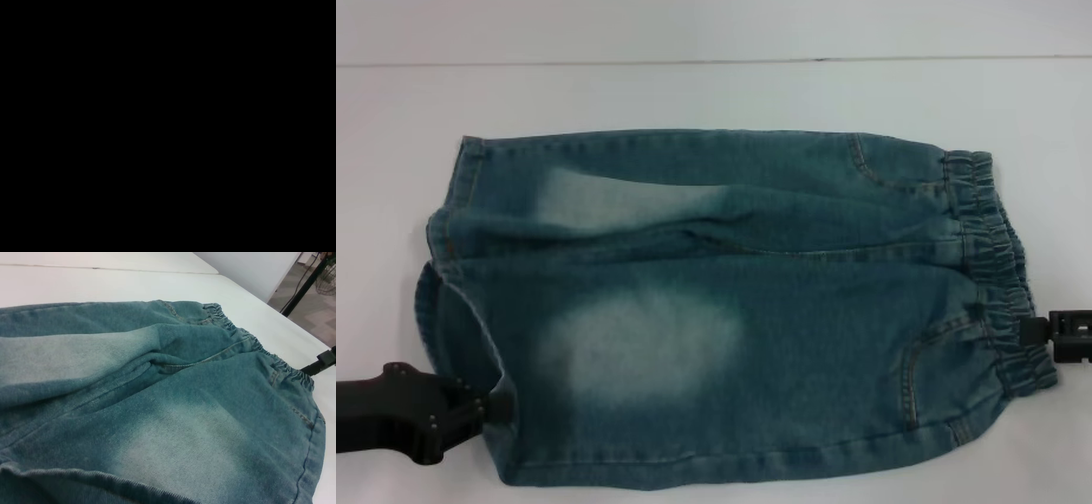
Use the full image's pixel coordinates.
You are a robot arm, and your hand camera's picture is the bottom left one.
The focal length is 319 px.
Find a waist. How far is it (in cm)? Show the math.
Pixel: (252, 344)
Edge pixels: (204, 305), (311, 390)
Size in pixels = √((311 - 204)² + (390 - 305)²) = 137 px
True size ≈ 22.0 cm
Distance = focal length × true size / size in pixels = 319 × 22.0 / 137 = 51.2 cm
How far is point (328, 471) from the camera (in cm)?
37.2
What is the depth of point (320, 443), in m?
0.40
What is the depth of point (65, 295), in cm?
42.8
